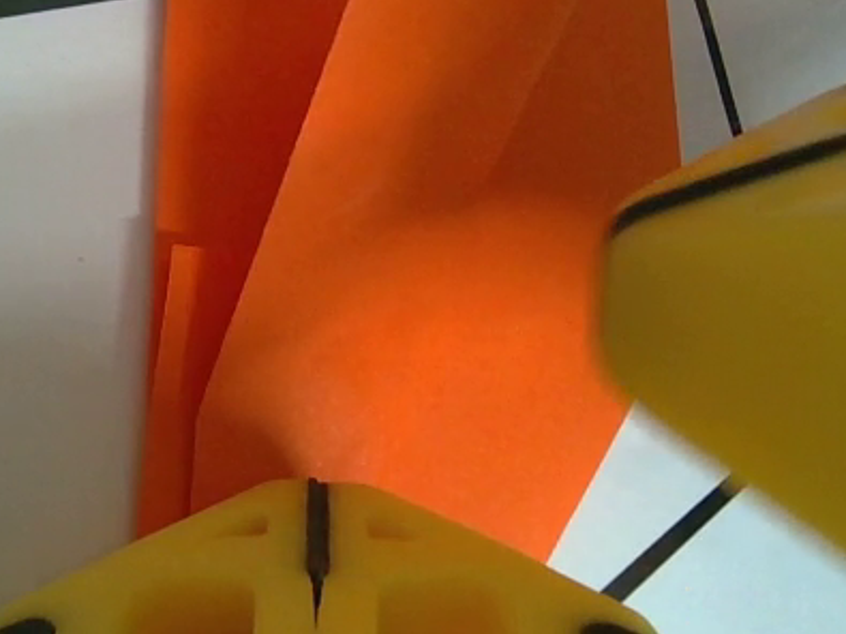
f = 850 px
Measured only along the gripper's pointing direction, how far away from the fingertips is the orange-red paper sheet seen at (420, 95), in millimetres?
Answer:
Approx. 23mm
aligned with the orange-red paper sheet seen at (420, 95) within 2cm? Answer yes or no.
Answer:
No
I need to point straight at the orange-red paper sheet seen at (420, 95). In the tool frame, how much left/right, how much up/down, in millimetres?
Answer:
Right 12mm, up 42mm
